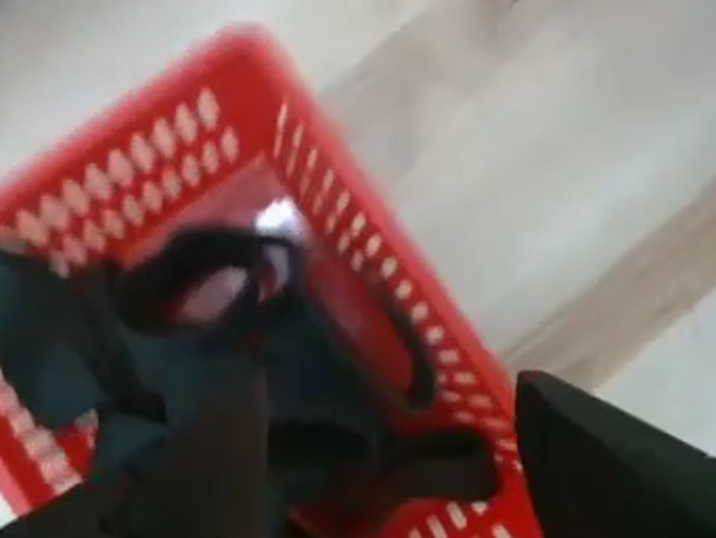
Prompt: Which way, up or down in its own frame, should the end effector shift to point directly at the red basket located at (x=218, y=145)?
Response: For pointing at the red basket located at (x=218, y=145), the required vertical shift in the gripper frame is up.

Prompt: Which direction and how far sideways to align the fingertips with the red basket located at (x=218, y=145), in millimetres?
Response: Seen from the wrist camera, the red basket located at (x=218, y=145) is offset from the fingertips by 45 mm left.

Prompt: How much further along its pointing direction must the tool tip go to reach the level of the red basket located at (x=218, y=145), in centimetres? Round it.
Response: Along the tool axis, the red basket located at (x=218, y=145) sits beyond the tool tip by 10 cm.

